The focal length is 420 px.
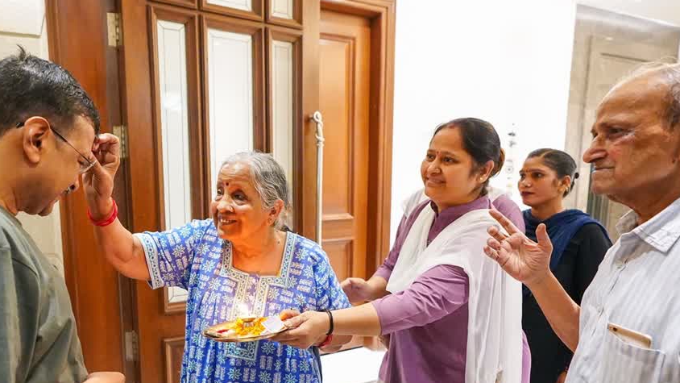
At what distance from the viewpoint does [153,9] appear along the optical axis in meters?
1.88

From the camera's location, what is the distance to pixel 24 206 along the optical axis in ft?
2.25

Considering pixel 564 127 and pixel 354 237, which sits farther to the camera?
pixel 564 127

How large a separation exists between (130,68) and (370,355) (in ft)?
8.38

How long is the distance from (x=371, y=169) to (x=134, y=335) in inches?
76.9

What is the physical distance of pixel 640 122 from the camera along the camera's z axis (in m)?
0.85

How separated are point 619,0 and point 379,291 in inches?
147

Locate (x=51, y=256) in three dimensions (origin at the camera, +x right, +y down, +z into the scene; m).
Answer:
(-1.54, 0.35, 2.08)

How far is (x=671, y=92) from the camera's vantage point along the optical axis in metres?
0.84

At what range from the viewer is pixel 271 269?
1226 mm

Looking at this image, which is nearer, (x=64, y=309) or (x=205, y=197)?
(x=64, y=309)

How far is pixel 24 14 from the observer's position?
1966 millimetres

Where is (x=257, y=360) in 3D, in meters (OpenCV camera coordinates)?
(-0.23, 0.47, 1.14)

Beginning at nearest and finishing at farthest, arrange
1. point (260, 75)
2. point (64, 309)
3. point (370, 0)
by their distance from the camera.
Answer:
point (64, 309), point (260, 75), point (370, 0)

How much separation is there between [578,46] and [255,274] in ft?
12.6

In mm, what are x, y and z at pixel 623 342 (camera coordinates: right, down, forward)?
(510, 277, 822)

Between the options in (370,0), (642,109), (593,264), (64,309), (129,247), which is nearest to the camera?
(64,309)

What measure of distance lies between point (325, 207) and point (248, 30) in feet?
4.32

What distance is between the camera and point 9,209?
65cm

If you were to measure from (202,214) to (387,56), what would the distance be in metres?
1.77

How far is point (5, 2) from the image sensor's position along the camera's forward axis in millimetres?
1907

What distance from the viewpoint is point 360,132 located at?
3.17 m

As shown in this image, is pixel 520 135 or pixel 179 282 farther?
pixel 520 135
